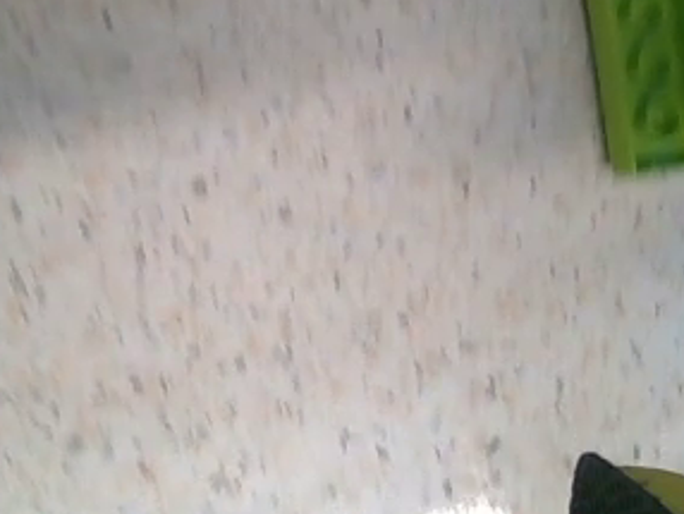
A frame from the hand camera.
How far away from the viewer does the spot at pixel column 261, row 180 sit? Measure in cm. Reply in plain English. Relative to the camera, the spot at pixel column 261, row 180 sits at a depth of 24.4 cm.
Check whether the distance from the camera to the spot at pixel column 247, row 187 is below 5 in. No
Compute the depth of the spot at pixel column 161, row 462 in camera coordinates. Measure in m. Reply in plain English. In this image, the depth of the spot at pixel column 161, row 462 is roughly 0.235 m.
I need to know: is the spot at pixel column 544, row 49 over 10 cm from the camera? Yes
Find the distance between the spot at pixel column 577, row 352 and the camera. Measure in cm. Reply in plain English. The spot at pixel column 577, row 352 has a depth from the camera of 28.1 cm.
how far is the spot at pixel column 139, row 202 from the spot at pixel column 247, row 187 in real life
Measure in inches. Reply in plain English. Measured point to point, the spot at pixel column 247, row 187 and the spot at pixel column 139, row 202 are 1.1 in apart.
